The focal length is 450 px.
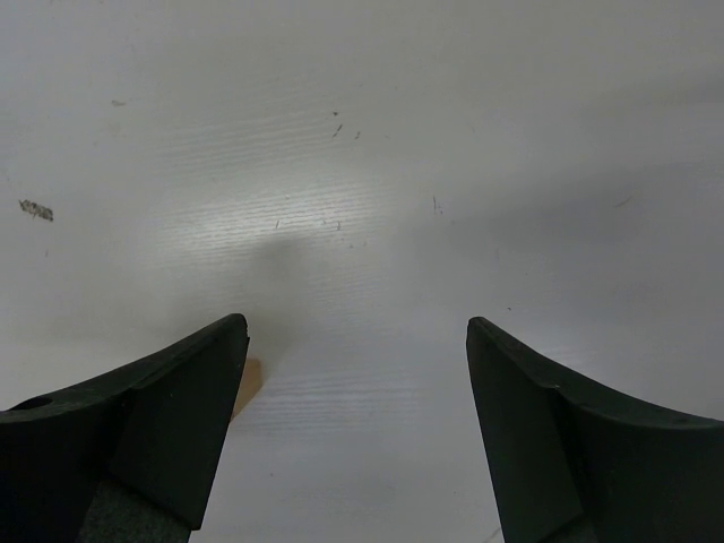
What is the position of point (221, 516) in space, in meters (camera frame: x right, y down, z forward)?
(-0.132, 0.217, 0.385)

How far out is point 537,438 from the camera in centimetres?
8.5

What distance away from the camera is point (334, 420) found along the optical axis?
35.1 centimetres

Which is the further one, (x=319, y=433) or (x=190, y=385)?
(x=319, y=433)

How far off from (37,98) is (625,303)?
1.510 ft

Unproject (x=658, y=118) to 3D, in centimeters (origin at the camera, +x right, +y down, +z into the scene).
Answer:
(18.2, -9.5, 27.8)

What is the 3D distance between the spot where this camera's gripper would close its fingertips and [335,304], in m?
0.186

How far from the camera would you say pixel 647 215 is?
28.9 cm

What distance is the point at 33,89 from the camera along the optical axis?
339 millimetres

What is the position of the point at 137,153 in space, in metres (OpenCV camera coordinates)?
(-0.179, -0.088, 0.335)

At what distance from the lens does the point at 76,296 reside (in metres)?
0.367

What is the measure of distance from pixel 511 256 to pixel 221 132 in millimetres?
226

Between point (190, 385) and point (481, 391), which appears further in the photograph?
point (481, 391)

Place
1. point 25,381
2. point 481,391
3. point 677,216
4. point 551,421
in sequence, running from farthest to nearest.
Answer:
point 25,381, point 677,216, point 481,391, point 551,421

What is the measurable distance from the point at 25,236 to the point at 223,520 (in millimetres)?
294

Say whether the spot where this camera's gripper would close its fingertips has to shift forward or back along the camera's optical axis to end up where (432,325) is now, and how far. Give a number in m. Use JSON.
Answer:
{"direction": "forward", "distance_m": 0.176}

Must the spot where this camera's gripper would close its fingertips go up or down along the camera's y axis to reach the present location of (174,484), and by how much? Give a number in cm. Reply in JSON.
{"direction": "down", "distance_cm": 2.9}

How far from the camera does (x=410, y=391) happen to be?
33.7 centimetres

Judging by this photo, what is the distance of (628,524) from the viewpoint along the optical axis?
0.060 meters

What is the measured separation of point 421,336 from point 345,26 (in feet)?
0.727

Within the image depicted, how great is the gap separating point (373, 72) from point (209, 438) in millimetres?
258

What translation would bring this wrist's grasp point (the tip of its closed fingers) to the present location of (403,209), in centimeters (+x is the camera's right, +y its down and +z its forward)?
(2.8, -6.0, 16.4)

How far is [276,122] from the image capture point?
1.034 ft

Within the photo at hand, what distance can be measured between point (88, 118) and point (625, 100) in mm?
382

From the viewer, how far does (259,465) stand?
0.370 meters

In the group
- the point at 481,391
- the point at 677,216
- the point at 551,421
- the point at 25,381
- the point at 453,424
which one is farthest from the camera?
the point at 25,381

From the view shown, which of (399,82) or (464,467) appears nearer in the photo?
(399,82)
